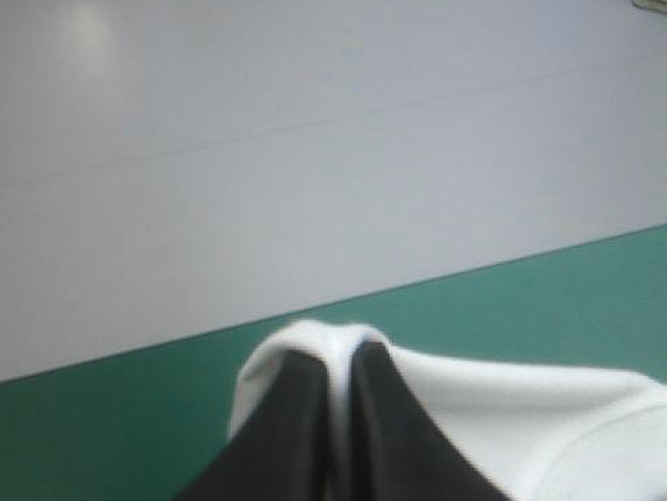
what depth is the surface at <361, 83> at 102.9 in
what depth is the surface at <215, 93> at 104.2 in
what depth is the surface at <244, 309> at 69.2 in
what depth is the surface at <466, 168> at 84.8 in
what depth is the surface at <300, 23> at 120.6 in
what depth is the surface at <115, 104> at 103.9 in
